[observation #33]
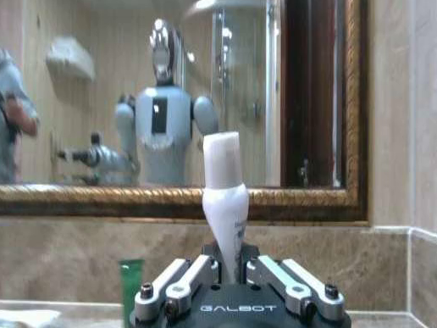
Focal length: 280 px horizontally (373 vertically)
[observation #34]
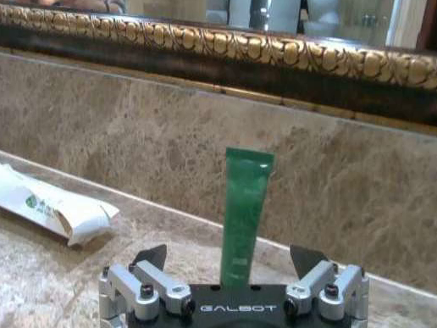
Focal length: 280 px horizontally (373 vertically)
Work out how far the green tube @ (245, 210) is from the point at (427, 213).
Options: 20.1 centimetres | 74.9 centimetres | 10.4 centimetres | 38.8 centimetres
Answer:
20.1 centimetres
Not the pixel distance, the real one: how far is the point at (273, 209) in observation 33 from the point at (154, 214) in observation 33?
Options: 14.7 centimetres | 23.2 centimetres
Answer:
23.2 centimetres
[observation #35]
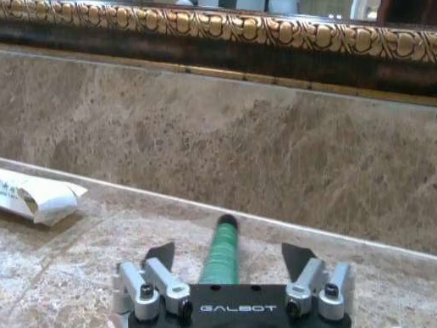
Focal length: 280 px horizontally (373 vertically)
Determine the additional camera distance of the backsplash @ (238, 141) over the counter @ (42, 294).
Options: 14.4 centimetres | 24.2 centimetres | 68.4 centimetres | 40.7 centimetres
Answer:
14.4 centimetres
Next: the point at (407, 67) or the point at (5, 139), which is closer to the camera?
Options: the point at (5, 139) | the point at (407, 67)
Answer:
the point at (407, 67)
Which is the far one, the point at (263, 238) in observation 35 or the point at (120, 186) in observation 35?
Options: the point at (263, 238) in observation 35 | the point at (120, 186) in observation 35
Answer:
the point at (120, 186) in observation 35
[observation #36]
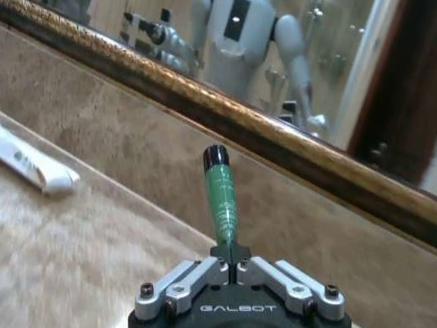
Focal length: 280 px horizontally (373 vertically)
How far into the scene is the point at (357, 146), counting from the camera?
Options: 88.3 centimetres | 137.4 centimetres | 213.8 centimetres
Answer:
137.4 centimetres
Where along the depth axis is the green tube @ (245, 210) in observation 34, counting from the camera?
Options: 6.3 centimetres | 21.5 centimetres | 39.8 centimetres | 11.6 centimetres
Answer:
21.5 centimetres
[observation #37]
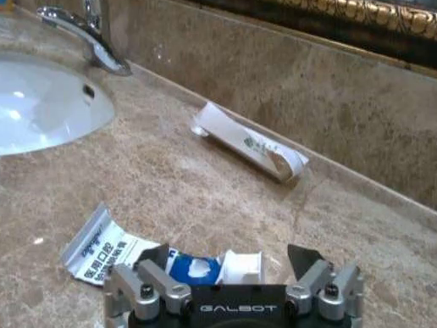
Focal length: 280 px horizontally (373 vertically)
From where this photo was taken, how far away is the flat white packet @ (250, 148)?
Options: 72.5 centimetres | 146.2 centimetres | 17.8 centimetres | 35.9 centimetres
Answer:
35.9 centimetres
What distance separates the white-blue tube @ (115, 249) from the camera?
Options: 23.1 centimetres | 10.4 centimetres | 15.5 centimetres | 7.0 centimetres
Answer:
23.1 centimetres
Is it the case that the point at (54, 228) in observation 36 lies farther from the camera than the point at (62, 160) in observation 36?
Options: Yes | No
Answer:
No
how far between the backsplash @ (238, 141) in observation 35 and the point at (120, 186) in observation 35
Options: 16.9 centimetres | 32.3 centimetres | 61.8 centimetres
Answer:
16.9 centimetres
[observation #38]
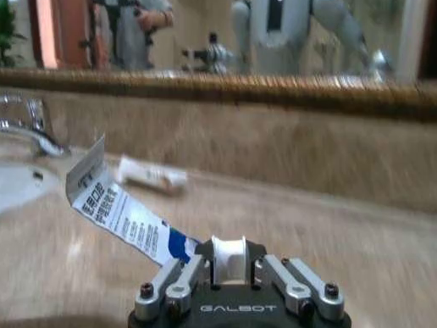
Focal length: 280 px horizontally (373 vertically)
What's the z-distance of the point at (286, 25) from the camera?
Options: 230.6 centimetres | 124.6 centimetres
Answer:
124.6 centimetres
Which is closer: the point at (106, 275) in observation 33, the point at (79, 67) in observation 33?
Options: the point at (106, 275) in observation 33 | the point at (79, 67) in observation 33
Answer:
the point at (106, 275) in observation 33
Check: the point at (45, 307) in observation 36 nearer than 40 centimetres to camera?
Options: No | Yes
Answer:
Yes
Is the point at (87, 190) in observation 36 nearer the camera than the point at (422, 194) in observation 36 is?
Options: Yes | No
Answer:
No
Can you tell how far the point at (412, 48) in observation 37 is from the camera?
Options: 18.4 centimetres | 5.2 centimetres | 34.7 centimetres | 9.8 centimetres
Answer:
34.7 centimetres
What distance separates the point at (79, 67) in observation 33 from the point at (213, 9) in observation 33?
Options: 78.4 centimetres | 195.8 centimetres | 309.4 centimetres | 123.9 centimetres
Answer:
123.9 centimetres
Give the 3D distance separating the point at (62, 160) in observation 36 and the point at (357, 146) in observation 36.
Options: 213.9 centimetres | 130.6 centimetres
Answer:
130.6 centimetres
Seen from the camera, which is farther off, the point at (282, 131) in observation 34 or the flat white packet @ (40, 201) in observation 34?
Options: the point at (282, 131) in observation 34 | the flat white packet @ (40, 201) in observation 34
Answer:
the point at (282, 131) in observation 34
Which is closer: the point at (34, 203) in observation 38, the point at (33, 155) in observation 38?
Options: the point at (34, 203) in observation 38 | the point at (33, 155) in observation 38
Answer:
the point at (34, 203) in observation 38
